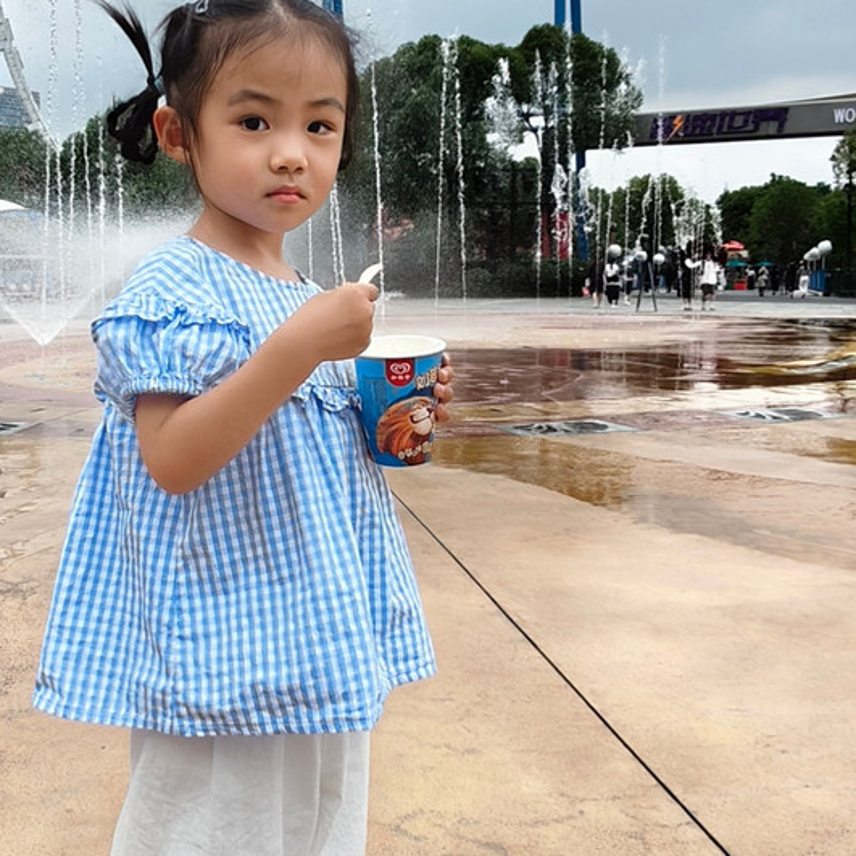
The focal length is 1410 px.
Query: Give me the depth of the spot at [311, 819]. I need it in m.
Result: 1.123 m.
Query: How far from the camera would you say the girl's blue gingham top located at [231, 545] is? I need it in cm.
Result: 108.5 cm.
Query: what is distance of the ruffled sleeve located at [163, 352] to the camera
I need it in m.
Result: 1.033 m.
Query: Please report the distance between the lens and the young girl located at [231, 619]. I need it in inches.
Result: 41.9 in.
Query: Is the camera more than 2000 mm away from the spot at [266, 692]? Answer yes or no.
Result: No.
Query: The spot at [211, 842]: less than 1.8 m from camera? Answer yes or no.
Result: Yes.
